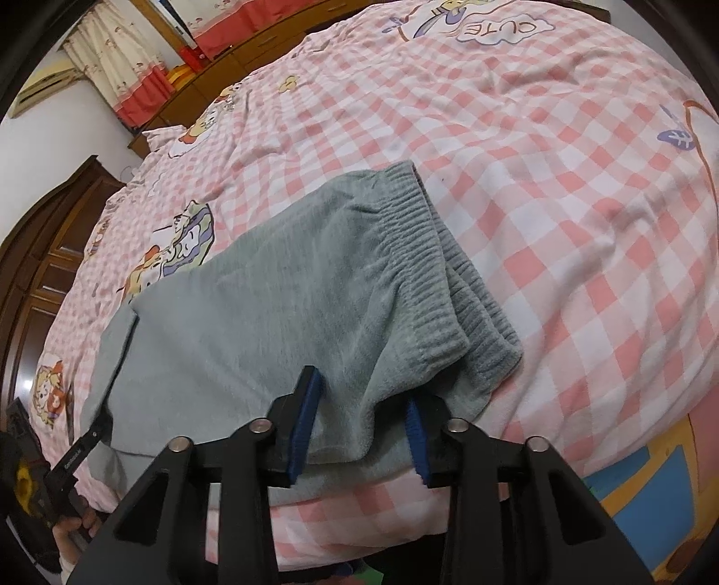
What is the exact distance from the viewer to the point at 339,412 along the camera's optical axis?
0.384 feet

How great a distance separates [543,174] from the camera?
12.6cm

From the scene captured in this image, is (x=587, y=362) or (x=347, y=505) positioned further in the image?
(x=347, y=505)

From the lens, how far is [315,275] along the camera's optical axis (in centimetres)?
13.6

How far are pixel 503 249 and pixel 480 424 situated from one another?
82 mm

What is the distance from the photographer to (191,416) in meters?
0.156

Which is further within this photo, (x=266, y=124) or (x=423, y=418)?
(x=266, y=124)

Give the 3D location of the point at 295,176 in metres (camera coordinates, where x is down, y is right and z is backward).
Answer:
(-0.118, -0.061, -0.236)

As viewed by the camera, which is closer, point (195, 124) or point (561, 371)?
point (561, 371)

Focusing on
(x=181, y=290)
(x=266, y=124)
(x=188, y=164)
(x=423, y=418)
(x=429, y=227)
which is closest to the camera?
(x=423, y=418)

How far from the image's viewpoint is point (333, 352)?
0.123 metres

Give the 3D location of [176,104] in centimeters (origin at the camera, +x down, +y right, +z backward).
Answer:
(-153.8, -142.6, -136.4)

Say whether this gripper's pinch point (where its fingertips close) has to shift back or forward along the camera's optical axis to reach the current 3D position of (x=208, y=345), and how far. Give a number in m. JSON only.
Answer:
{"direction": "forward", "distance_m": 0.038}

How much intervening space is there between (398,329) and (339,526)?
0.376 ft

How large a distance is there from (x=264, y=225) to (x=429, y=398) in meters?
0.151

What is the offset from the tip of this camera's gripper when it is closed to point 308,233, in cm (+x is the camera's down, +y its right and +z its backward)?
(-7.4, -3.0, -1.9)

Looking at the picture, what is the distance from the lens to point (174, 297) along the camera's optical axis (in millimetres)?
205

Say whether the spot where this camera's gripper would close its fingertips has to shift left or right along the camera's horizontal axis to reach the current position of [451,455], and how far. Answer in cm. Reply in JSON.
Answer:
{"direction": "right", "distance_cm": 2.5}

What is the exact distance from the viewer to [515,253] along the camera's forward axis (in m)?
0.117

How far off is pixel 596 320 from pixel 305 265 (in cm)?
14.8

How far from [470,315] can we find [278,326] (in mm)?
97

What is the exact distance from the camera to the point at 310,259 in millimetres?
142

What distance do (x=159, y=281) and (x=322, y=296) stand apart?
8.18 inches

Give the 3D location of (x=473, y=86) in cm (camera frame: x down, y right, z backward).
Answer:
(-20.7, 10.8, -18.9)

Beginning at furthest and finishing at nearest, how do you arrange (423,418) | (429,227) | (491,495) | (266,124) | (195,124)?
(195,124)
(266,124)
(429,227)
(423,418)
(491,495)

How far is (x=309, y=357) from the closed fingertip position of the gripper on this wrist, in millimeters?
28

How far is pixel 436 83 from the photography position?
217 millimetres
